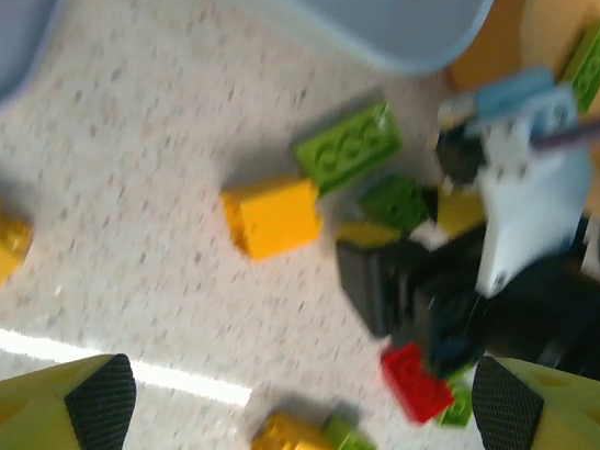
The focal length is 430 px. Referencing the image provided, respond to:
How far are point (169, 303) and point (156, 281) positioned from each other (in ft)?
0.047

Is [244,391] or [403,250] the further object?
[244,391]

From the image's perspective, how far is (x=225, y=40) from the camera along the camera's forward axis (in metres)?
0.208

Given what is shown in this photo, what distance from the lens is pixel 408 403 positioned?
287 millimetres

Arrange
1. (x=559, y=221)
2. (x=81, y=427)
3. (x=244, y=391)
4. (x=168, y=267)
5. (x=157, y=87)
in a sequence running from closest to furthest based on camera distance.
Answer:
(x=81, y=427)
(x=559, y=221)
(x=157, y=87)
(x=168, y=267)
(x=244, y=391)

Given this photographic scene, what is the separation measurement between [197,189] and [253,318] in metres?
0.083

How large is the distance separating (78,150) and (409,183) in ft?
0.583

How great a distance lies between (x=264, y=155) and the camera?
231 millimetres

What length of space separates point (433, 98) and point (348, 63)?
2.66 inches

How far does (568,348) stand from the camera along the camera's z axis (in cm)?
15.1

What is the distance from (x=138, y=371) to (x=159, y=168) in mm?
108

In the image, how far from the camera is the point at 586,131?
131 mm

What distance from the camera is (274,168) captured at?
0.770 ft

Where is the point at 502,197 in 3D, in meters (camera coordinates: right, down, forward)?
(0.073, -0.010, 0.154)

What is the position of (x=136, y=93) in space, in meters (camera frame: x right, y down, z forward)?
(-0.076, -0.061, 0.196)

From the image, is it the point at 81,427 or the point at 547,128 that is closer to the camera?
the point at 81,427

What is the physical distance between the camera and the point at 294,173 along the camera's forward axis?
24.0 centimetres

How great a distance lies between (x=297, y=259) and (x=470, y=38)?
0.475ft

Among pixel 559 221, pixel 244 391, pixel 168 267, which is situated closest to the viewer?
pixel 559 221

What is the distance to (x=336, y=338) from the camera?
27.9 centimetres

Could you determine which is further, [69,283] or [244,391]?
[244,391]

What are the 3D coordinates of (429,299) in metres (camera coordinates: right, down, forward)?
(0.051, 0.029, 0.169)

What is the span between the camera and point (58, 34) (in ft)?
0.582
